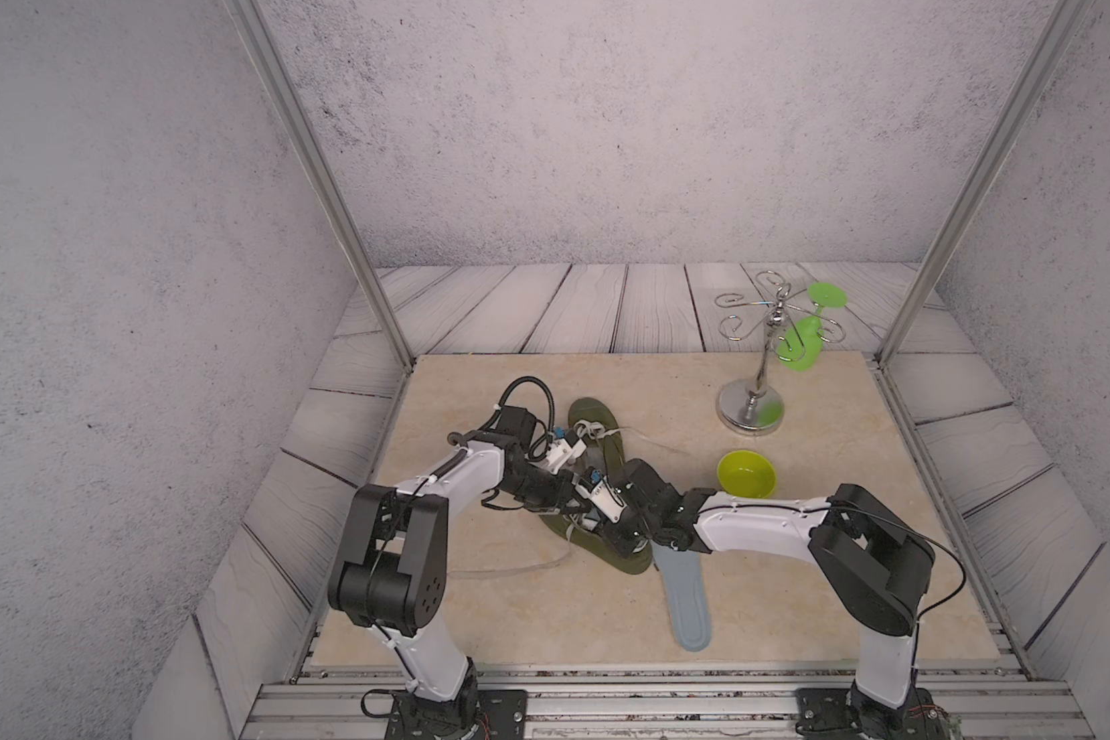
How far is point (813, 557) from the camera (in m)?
0.498
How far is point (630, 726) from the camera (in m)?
0.740
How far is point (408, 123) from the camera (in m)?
0.865
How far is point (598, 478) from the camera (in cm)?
80.1
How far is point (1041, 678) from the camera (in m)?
0.821
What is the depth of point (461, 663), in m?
0.650
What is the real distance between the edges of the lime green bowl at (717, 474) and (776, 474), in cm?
11.4
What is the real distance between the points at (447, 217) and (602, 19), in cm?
44.5
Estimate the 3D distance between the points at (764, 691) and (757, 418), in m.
0.549
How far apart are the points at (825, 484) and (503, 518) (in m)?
0.634
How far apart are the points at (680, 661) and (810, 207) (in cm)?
85.6
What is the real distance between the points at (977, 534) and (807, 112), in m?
0.834
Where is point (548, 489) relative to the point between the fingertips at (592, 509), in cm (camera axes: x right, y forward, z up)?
-6.6, -7.3, 5.0
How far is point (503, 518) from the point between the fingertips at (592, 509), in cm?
19.7
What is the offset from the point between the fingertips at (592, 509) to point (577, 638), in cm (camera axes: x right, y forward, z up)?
-2.1, -5.7, -19.7
